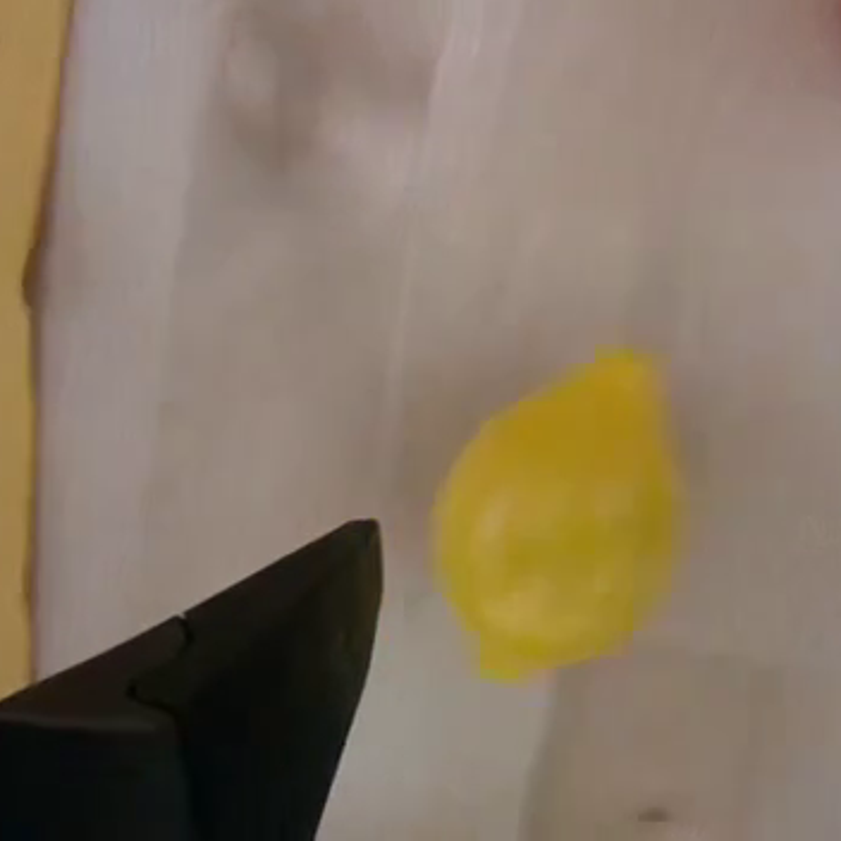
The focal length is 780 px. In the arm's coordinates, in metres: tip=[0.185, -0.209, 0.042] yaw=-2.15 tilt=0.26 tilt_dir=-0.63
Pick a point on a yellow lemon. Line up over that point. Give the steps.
Yellow lemon: pixel (557, 512)
Where the gripper would land: (584, 520)
Gap right in the picture ≈ -0.005 m
Gap up in the picture ≈ 0.002 m
Picture right, in the arm's axes = (cos(yaw), sin(yaw)) = (cos(-2.15), sin(-2.15)) = (-0.547, -0.837)
Picture up, in the arm's axes = (-sin(yaw), cos(yaw)) = (0.837, -0.547)
Move = gap right × picture right + gap up × picture up = -0.005 × (-0.547, -0.837) + 0.002 × (0.837, -0.547) = (0.004, 0.003) m
New position = tip + move = (0.185, -0.209) + (0.004, 0.003) = (0.189, -0.206) m
Distance to move = √(0.004² + 0.003²) = 0.005 m
Lined up already (within 0.02 m)? 0.005 < 0.02, so yes
